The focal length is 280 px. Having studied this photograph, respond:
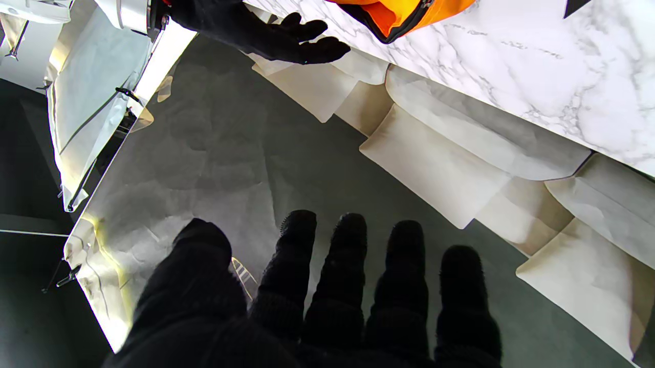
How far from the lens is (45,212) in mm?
3067

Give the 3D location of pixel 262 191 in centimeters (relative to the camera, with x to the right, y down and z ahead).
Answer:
(-15.9, -1.0, 75.7)

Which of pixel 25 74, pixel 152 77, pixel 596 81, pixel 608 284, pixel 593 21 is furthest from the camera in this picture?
pixel 25 74

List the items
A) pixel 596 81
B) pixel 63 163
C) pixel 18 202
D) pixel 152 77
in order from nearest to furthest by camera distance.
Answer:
1. pixel 596 81
2. pixel 152 77
3. pixel 63 163
4. pixel 18 202

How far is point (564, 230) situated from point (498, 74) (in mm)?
362

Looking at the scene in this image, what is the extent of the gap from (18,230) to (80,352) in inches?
52.93

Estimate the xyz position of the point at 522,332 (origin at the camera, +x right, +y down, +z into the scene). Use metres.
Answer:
(0.377, 0.258, 0.520)

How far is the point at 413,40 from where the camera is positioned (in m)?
0.38

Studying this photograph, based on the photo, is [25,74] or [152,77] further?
[25,74]

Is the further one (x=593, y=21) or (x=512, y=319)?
(x=512, y=319)

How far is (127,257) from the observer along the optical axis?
3.101 ft

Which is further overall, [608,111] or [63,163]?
[63,163]

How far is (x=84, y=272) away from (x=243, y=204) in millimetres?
774

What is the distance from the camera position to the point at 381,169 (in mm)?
680

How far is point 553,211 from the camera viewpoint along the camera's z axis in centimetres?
52.1

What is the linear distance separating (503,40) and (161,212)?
37.77 inches

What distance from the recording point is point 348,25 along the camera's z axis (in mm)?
463

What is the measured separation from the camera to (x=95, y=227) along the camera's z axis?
41.16 inches

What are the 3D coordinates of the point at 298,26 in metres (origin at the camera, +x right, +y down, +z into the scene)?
(-0.029, -0.207, 0.342)

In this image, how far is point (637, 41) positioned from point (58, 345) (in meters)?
4.06

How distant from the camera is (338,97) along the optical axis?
759 mm

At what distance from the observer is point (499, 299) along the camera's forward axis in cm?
54.5

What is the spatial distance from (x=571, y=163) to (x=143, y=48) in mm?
1589
